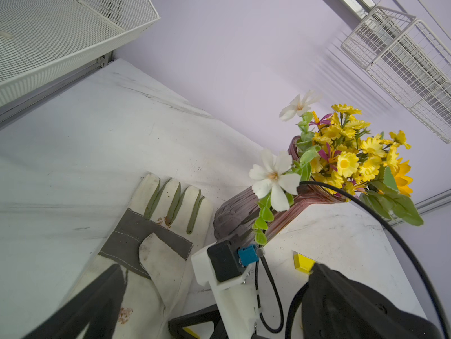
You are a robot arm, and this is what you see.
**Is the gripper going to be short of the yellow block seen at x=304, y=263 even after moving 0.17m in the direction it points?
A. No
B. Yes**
B.

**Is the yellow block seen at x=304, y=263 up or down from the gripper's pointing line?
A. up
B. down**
B.

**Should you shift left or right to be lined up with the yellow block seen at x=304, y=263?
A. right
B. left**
A.

